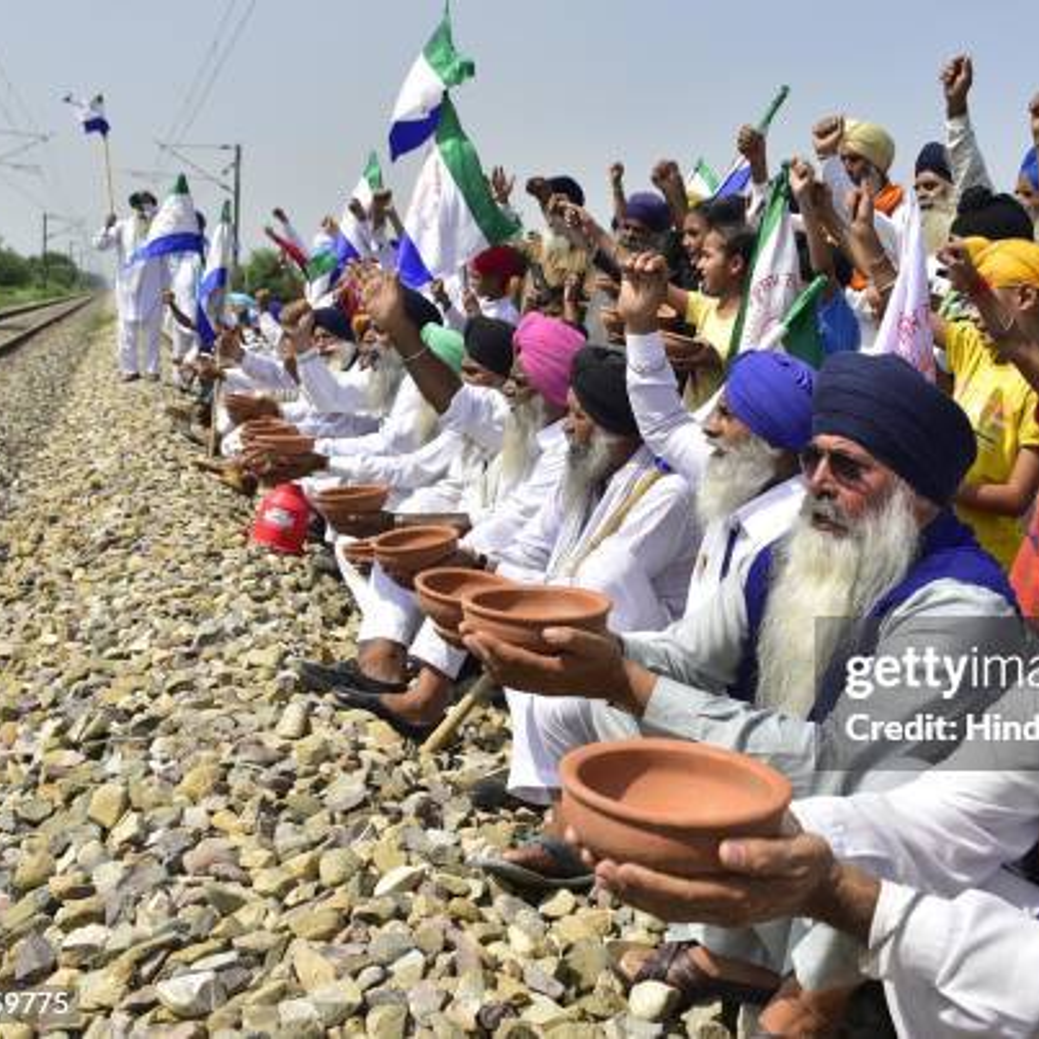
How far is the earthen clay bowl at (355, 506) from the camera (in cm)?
464.1
